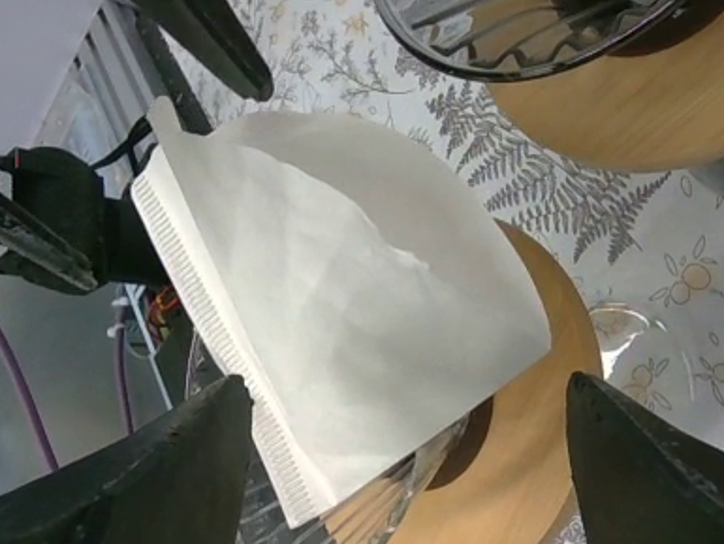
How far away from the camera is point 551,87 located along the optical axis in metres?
0.212

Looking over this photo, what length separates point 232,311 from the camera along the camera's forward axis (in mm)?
204

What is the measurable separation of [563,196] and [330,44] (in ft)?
0.720

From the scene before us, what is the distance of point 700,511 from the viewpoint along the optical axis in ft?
0.253

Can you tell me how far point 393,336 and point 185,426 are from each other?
0.155ft

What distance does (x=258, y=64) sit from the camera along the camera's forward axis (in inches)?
6.52

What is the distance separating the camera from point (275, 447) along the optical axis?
206 mm

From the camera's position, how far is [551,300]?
0.665 feet

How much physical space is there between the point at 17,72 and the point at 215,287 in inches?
26.69

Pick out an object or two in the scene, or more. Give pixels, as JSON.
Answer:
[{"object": "dripper", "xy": [365, 520]}]

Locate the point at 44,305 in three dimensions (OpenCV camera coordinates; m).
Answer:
(-0.323, 0.035, 0.772)

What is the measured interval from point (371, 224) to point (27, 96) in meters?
0.774

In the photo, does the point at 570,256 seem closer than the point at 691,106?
No

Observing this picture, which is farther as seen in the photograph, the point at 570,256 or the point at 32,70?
the point at 32,70

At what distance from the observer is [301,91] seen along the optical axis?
1.708 feet

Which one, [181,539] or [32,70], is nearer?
[181,539]

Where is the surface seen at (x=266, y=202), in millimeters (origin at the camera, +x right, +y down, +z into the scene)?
(-20, -15, 157)

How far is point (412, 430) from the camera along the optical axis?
6.27 inches
